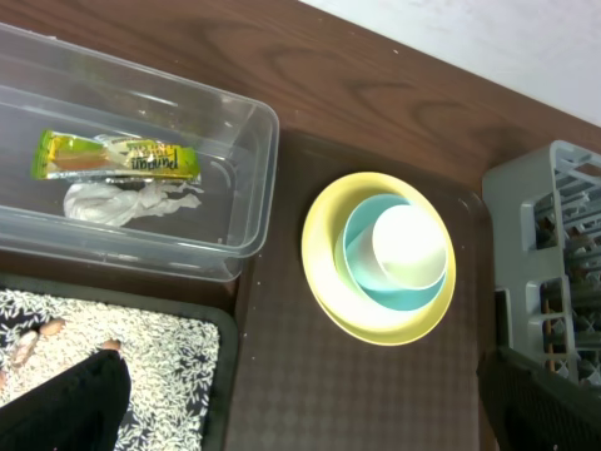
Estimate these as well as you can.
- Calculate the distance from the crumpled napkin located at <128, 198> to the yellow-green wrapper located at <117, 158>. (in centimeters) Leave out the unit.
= 4.4
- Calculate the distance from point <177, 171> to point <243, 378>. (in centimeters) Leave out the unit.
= 20.0
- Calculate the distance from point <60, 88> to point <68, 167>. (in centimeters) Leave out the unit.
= 8.1
